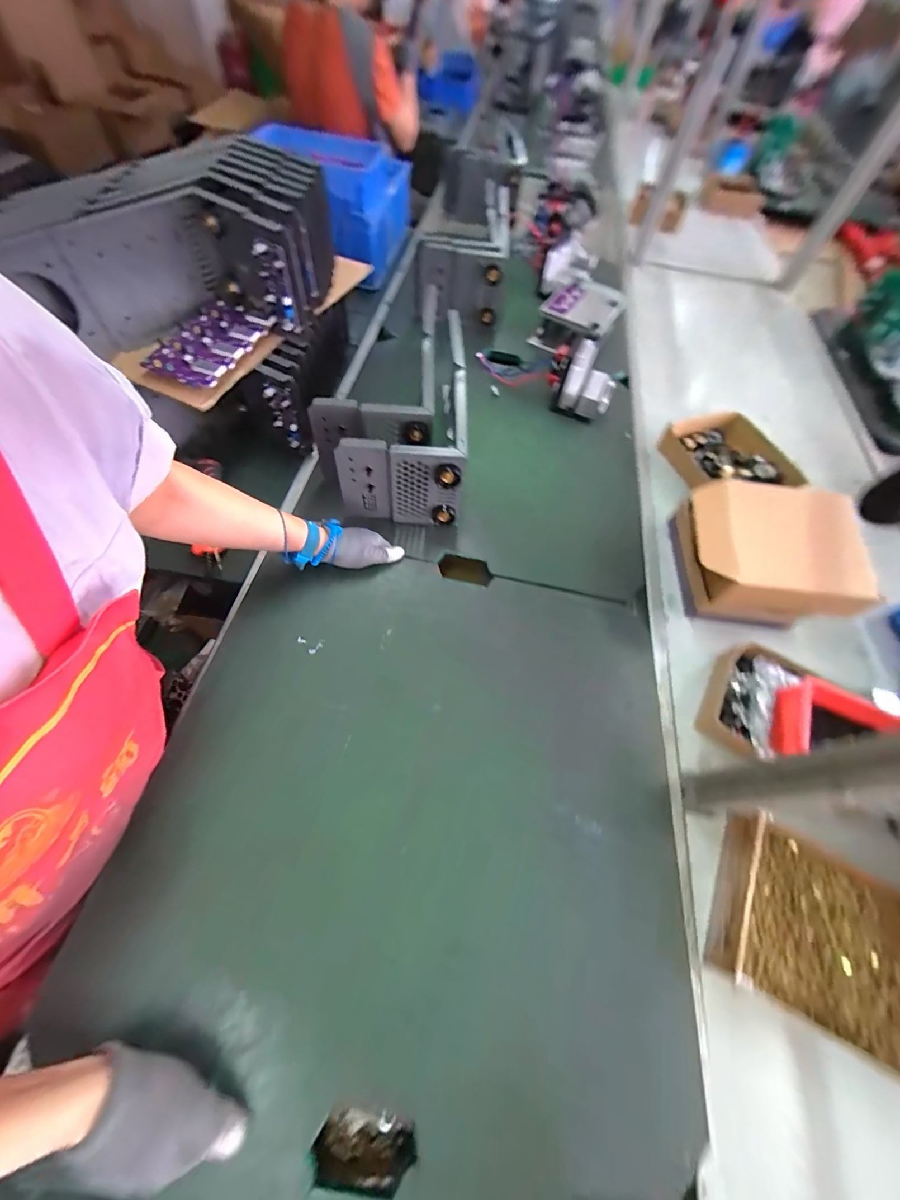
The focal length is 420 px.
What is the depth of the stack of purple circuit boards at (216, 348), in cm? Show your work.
Endpoints: (142, 364), (274, 319)
Actual size ≈ 22.3 cm
Size in pixels = √((274 - 142)² + (364 - 319)²) = 139 px
Depth = focal length × actual size / size in pixels = 420 × 22.3 / 139 = 67.4 cm
